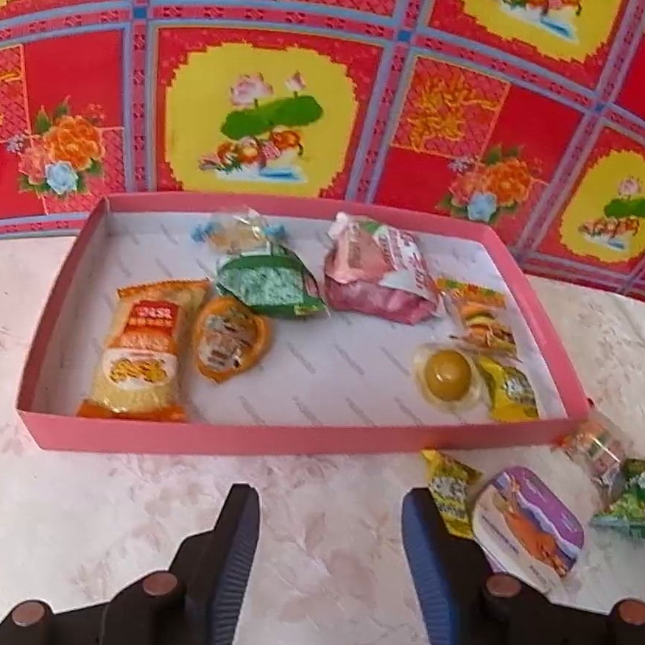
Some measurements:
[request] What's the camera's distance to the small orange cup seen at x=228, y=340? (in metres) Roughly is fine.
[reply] 0.22
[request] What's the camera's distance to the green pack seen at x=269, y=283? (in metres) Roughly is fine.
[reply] 0.23
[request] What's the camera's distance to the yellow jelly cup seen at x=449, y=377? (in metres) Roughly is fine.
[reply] 0.23
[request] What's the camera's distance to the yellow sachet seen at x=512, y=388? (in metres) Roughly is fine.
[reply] 0.23
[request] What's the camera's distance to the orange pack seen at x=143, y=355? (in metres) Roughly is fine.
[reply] 0.19
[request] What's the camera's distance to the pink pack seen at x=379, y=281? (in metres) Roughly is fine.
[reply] 0.24
